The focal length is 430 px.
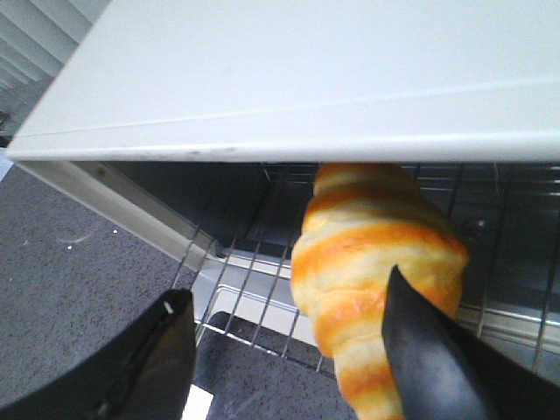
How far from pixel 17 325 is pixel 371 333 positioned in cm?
50.5

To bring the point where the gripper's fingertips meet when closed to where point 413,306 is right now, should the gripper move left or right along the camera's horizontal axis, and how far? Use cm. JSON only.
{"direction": "right", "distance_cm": 2.7}

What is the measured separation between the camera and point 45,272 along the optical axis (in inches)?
21.73

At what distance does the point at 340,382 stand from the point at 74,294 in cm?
40.5

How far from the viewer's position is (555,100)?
0.229 feet

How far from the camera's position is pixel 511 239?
0.236 m

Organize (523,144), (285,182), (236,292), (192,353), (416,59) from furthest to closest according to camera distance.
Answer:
1. (285,182)
2. (236,292)
3. (192,353)
4. (416,59)
5. (523,144)

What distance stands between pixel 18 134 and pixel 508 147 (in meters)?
0.231

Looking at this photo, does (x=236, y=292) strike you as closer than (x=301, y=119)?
No

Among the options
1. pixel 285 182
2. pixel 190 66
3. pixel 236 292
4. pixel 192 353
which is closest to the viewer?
pixel 192 353

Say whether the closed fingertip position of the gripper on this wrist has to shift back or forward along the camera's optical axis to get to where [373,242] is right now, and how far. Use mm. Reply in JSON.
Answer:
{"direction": "forward", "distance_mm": 52}

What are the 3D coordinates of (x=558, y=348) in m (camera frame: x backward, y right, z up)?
(-0.193, 0.125, -0.066)

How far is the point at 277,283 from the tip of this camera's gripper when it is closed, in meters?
0.176

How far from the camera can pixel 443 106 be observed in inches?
3.26

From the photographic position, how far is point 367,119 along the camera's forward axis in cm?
9.3

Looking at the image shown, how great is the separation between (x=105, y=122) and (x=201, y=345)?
0.236 meters

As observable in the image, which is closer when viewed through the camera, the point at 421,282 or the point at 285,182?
the point at 421,282

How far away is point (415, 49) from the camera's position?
3.74 inches

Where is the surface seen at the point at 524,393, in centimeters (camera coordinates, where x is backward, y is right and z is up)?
(-6.5, 3.7, -2.9)

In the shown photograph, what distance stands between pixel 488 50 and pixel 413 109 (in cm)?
1.7

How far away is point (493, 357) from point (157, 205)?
24.6 cm

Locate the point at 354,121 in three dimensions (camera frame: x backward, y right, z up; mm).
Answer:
(-95, 17, 17)

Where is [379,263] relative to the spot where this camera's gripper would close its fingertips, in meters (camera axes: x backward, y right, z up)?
(-0.050, 0.036, 0.007)

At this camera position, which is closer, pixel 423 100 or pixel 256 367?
pixel 423 100

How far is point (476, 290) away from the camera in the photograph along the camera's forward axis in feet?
0.746

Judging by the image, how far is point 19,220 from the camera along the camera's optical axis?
2.239 ft

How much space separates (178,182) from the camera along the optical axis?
0.296 meters
